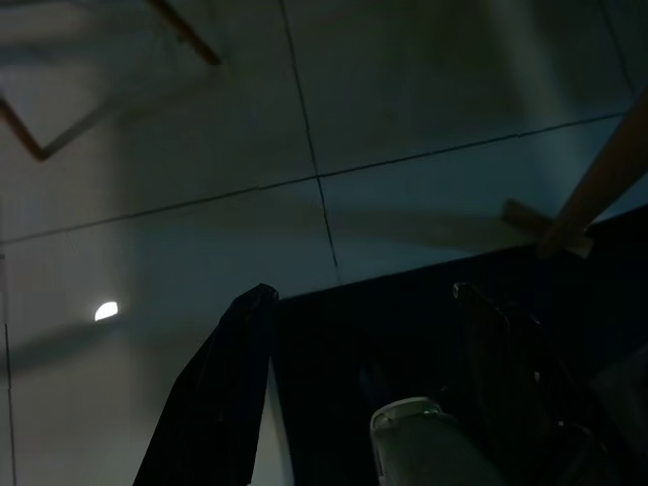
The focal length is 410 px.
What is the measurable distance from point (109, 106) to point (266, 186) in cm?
36.3

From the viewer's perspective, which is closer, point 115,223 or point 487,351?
point 487,351

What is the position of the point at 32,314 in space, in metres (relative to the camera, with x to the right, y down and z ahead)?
(-0.481, 0.126, 0.641)

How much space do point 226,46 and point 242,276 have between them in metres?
0.463

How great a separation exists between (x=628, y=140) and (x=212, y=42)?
2.390ft

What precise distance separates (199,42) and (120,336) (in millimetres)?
551

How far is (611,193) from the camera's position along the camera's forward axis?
0.436 metres

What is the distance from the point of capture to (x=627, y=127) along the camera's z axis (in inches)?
14.49

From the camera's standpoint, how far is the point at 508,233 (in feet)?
2.226

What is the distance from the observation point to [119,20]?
0.826 m

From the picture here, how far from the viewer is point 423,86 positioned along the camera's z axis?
0.795 metres

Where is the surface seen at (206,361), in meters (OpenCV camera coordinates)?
(-0.024, 0.024, 0.078)

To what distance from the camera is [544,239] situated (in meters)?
0.633

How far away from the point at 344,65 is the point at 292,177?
0.857 feet

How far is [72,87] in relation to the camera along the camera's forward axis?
79.4 cm

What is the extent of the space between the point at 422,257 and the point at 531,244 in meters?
0.180

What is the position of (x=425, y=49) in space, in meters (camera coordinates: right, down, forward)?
(0.186, -0.376, 0.820)

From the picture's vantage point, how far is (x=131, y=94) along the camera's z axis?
788 mm

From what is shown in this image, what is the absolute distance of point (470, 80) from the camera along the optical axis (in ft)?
2.651

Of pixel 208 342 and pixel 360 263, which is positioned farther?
pixel 360 263

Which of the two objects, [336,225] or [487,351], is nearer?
[487,351]
